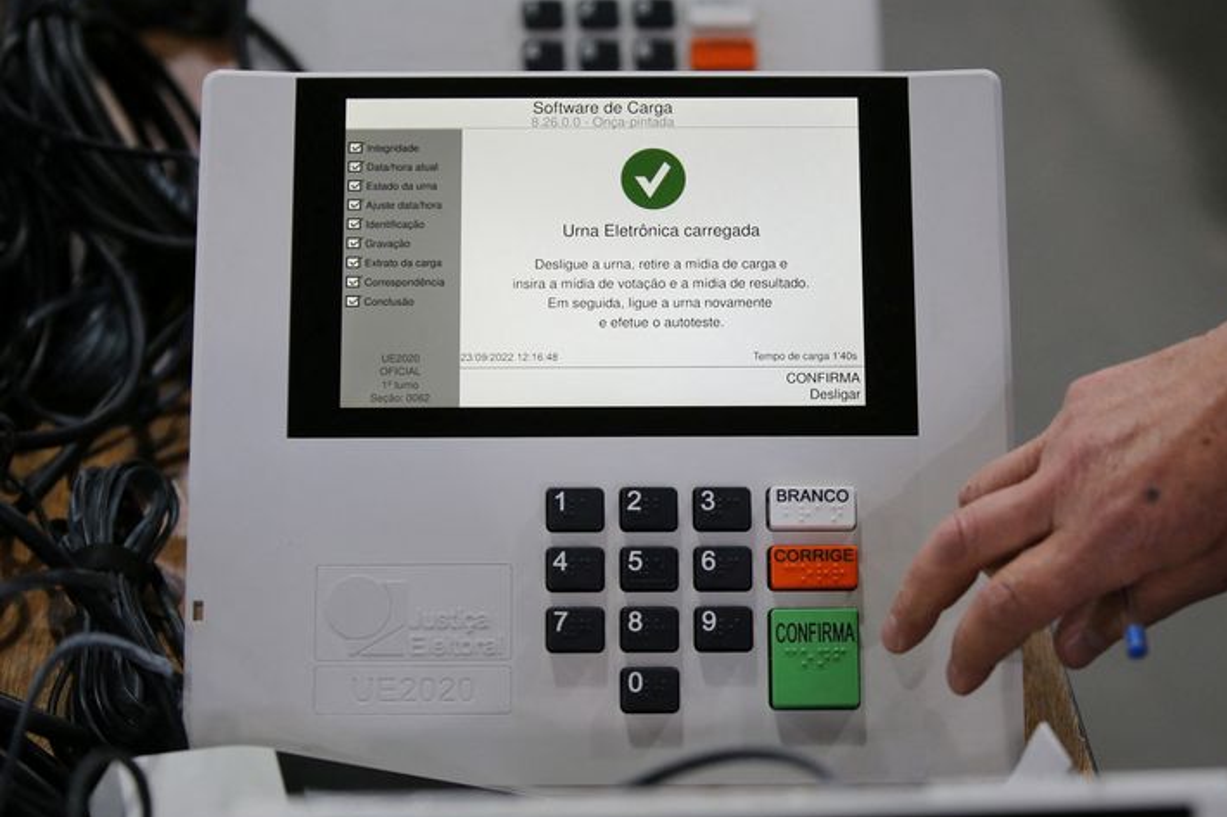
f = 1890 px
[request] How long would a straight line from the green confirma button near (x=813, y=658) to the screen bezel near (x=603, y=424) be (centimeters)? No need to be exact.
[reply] Approximately 13 cm
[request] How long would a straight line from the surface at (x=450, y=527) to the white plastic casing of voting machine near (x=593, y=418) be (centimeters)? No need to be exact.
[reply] Approximately 7 cm
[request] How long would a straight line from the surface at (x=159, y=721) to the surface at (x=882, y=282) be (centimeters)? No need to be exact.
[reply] Approximately 35 cm
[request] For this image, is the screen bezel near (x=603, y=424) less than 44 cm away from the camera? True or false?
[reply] False
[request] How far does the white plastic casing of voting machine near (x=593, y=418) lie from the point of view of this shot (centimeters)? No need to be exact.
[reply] Approximately 78 cm
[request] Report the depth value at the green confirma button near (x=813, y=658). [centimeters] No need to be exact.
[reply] Approximately 77 cm
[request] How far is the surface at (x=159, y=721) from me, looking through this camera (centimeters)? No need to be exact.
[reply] Approximately 77 cm
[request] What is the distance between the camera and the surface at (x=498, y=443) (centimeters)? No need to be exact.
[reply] Approximately 78 cm
